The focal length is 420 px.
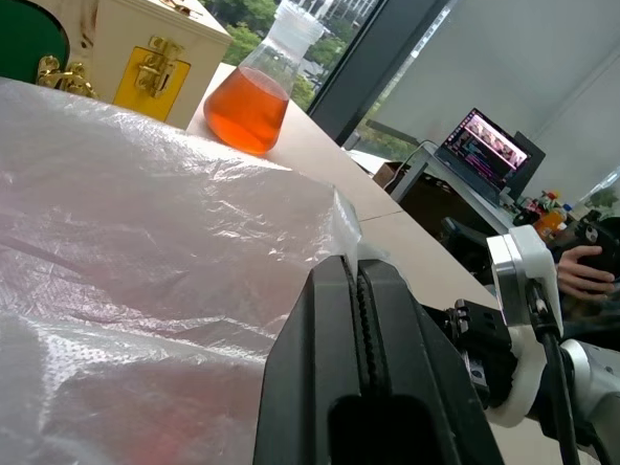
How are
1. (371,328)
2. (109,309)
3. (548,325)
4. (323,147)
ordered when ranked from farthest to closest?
(323,147) → (548,325) → (109,309) → (371,328)

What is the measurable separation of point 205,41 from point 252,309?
0.724 ft

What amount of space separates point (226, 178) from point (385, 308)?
93 millimetres

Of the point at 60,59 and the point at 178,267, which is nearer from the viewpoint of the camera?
the point at 178,267

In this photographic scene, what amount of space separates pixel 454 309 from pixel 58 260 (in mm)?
200

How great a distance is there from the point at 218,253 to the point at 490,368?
6.32 inches

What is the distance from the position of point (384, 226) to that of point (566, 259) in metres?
0.55

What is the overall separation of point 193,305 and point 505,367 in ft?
0.56

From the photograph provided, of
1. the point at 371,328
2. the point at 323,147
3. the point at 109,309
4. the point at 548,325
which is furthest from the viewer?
the point at 323,147

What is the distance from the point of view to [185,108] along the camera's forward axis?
0.30 meters

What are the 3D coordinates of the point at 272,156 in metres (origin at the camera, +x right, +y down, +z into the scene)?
(-0.042, -0.086, 0.471)

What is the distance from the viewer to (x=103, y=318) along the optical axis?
0.11 metres

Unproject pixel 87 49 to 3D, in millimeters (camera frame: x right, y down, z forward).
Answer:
(-122, -101, 225)

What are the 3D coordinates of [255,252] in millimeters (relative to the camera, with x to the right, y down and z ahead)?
(-18, 7, 132)

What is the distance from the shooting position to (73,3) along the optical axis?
0.677ft

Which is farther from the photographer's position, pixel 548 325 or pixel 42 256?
pixel 548 325

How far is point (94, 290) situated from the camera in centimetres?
12.0

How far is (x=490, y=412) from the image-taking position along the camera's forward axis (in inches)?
8.61

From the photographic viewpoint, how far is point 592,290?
815 mm

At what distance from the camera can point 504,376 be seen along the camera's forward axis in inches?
8.41

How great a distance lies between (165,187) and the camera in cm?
14.3

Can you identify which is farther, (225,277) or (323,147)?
(323,147)

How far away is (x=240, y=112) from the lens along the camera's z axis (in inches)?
16.02
